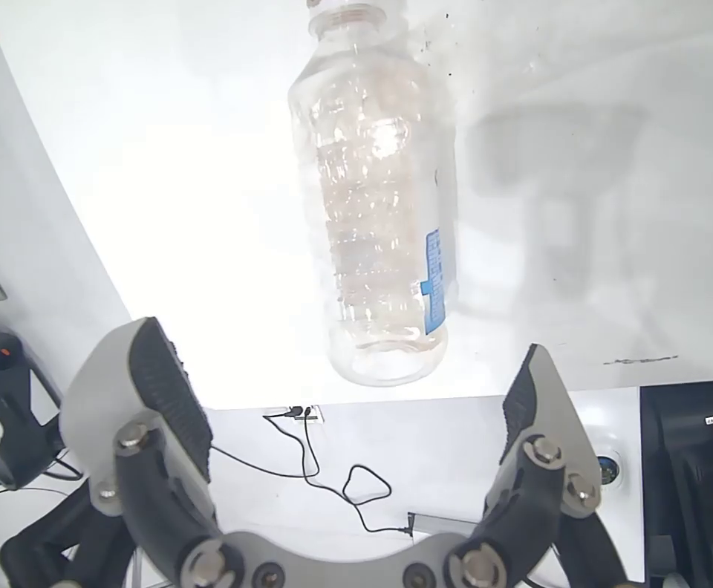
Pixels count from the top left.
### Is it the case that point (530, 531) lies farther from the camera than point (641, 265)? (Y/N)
N.

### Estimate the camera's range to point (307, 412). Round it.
1.09 m.

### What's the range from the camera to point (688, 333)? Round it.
0.18 m.

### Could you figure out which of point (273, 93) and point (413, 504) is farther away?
Point (413, 504).

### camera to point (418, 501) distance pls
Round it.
1.09 m.

